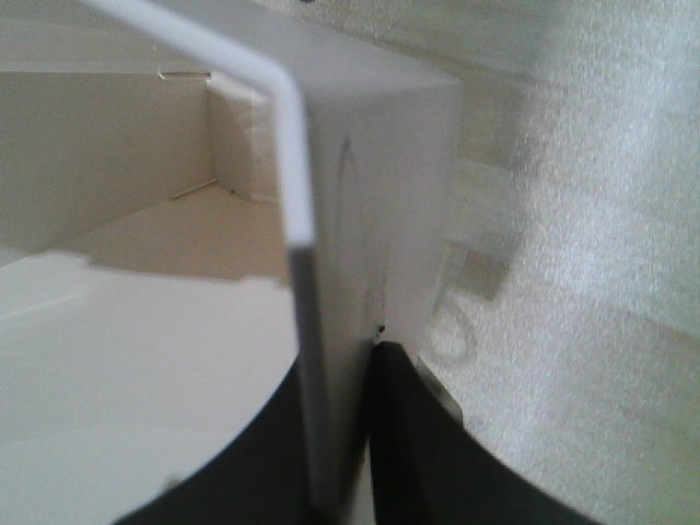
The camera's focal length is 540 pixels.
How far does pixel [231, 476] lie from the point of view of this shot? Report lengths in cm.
6.9
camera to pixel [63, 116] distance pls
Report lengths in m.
0.389
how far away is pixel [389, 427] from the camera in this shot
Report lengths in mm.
90
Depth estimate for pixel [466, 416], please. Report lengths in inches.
46.8
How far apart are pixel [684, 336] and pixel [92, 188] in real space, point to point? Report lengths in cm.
70.3
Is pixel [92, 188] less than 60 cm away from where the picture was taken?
Yep.
